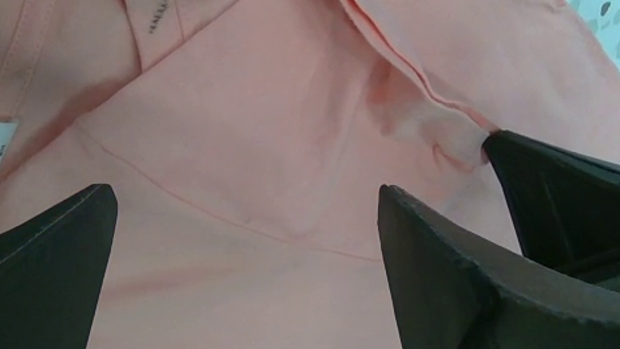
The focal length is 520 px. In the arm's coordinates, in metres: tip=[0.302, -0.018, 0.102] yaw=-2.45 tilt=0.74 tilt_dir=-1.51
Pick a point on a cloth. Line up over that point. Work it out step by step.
Cloth: pixel (274, 11)
Spot straight below the gripper: (155, 117)
Error right in the image ≈ 0.060 m
Error up in the image ≈ 0.043 m
Image right, in the arm's axes = (cos(yaw), sin(yaw)) = (cos(-2.45), sin(-2.45)) = (-0.770, -0.638)
Image up, in the arm's axes = (-sin(yaw), cos(yaw)) = (0.638, -0.770)
Move = error right × image right + error up × image up = 0.060 × (-0.770, -0.638) + 0.043 × (0.638, -0.770) = (-0.019, -0.071) m
Goal = tip + move = (0.302, -0.018) + (-0.019, -0.071) = (0.283, -0.089) m
Distance to move = √((-0.019)² + (-0.071)²) = 0.073 m
Lined up before the move (within 0.02 m)? 0.073 ≥ 0.02, so no
